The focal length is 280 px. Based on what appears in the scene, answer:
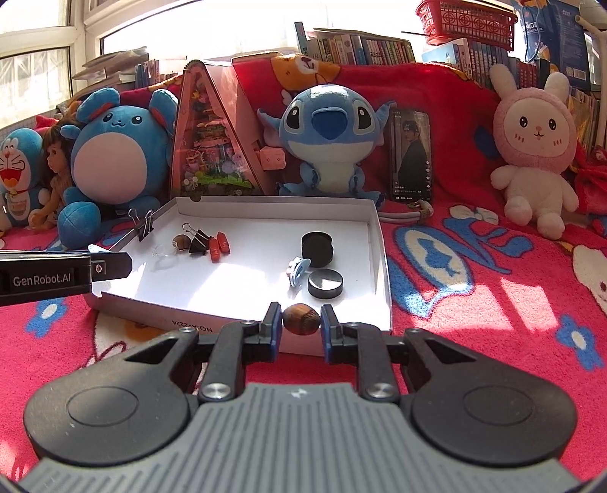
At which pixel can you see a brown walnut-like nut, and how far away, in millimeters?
(301,319), 136 millimeters

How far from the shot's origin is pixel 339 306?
0.247 m

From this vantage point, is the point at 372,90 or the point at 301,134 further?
the point at 372,90

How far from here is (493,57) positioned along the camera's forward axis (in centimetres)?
36.7

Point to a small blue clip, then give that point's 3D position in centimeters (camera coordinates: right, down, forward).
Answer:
(298, 270), at (-0.2, 2.8, 27.7)

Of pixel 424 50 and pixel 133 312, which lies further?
pixel 424 50

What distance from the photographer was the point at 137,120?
384mm

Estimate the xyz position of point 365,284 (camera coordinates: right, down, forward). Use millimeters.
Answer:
(65, 42, 273)

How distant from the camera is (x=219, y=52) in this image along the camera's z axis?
0.609 meters

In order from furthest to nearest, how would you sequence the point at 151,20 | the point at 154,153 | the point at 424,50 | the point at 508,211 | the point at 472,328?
the point at 151,20, the point at 424,50, the point at 154,153, the point at 508,211, the point at 472,328

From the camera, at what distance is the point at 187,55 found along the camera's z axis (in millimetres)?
614

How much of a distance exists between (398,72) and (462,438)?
20.77 inches

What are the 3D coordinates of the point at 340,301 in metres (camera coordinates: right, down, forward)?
(0.037, 0.054, 0.254)

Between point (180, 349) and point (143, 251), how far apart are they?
1.005 ft

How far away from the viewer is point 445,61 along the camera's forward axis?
418 mm

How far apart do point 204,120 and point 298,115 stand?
150 millimetres

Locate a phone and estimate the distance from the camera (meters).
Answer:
(411, 155), 0.435 meters

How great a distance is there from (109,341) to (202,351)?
197 mm

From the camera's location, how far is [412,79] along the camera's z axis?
0.408m

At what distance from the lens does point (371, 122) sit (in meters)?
0.369
